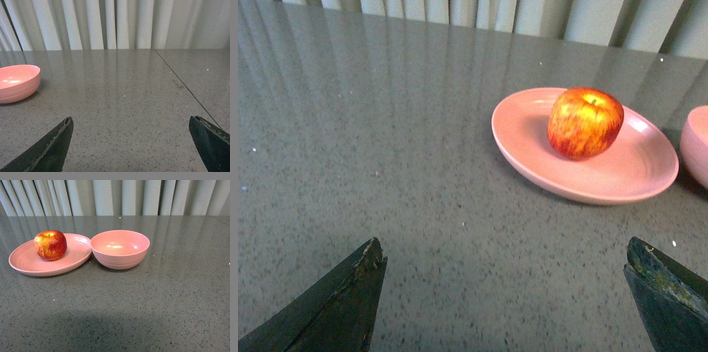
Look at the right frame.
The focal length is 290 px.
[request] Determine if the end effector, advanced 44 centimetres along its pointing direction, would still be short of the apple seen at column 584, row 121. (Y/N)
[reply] N
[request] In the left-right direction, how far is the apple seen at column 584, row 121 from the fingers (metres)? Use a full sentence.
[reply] Laterally, the apple seen at column 584, row 121 lies away from the gripper tips by 0.095 metres to the right.
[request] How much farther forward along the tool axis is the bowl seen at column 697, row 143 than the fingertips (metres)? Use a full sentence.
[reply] The axial distance from the jaws to the bowl seen at column 697, row 143 is 0.180 metres.
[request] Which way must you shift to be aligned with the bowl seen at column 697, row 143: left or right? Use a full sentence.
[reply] The bowl seen at column 697, row 143 is positioned to the gripper's right.
